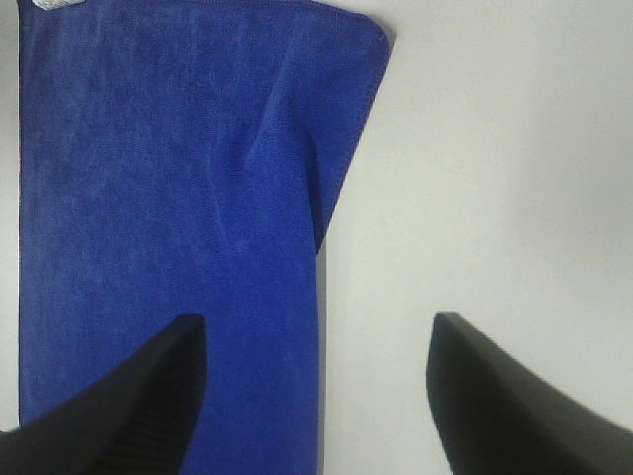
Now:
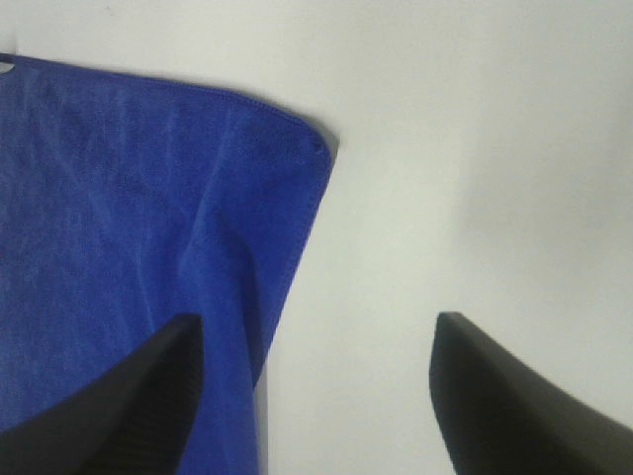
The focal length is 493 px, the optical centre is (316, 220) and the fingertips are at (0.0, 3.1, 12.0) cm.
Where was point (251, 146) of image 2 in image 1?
[318, 41]
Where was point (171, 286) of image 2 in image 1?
[238, 179]
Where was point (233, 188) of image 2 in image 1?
[304, 78]
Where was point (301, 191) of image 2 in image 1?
[361, 80]
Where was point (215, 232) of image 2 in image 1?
[285, 119]
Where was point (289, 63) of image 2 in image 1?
out of view
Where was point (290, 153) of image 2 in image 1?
[352, 47]
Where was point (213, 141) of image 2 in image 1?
[280, 45]
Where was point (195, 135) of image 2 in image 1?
[263, 41]
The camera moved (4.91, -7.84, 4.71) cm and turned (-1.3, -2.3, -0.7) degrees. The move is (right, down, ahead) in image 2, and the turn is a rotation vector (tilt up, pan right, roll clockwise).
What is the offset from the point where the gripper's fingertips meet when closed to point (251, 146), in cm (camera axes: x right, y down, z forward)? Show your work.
Match in image 1: (318, 41)
Lens distortion: small
With the camera's turn undone = (318, 41) rotated by (1.3, 2.3, 0.7) degrees = (340, 28)
Disparity in y = 28 - 146 = -118 px
Pixels from centre = 28 - 220 = -192 px
Depth = (focal length * move down - pixels from centre * move ahead) / disparity = (493 * (-7.84) - (-192) * 4.71) / (-118) = (-3865.12 - (-904.32)) / (-118) = -2960.8 / (-118) = 25.1 cm
Right of the camera = (x - centre x) * depth / focal length = (251 - 316) * 25.1 / 493 = -3.3 cm
Down from the camera = (y - centre y) * depth / focal length = (146 - 220) * 25.1 / 493 = -3.8 cm
Offset = (right, down, depth) - fingertips = (-3.3, -3.8, 25.1) - (0.0, 3.1, 12.0) = (-3.3, -6.9, 13.1) cm
Between the fingers? no
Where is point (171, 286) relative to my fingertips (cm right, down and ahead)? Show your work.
Match in image 1: (238, 179)
Lens distortion: small
With the camera's turn undone = (238, 179) rotated by (1.3, 2.3, 0.7) degrees = (259, 167)
Disparity in y = 167 - 286 = -119 px
Pixels from centre = 167 - 220 = -53 px
Depth = (focal length * move down - pixels from centre * move ahead) / disparity = (493 * (-7.84) - (-53) * 4.71) / (-119) = (-3865.12 - (-249.63)) / (-119) = -3615.49 / (-119) = 30.4 cm
Right of the camera = (x - centre x) * depth / focal length = (171 - 316) * 30.4 / 493 = -8.9 cm
Down from the camera = (y - centre y) * depth / focal length = (286 - 220) * 30.4 / 493 = 4.1 cm
Offset = (right, down, depth) - fingertips = (-8.9, 4.1, 30.4) - (0.0, 3.1, 12.0) = (-8.9, 1.0, 18.4) cm
Between the fingers? no
